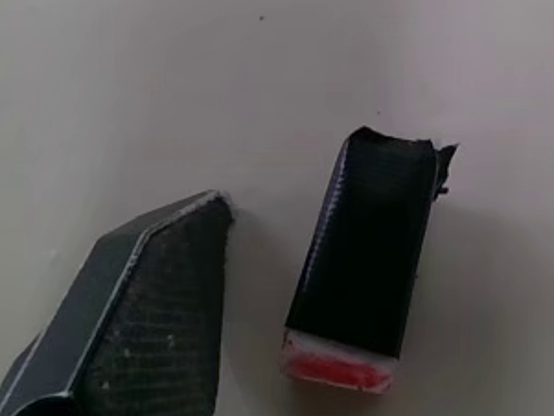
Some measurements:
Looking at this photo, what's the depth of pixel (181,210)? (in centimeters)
8.8cm
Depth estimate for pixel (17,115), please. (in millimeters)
120mm
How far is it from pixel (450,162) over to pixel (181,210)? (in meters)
0.044m
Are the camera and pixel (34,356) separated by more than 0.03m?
yes
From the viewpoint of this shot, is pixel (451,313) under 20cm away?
yes
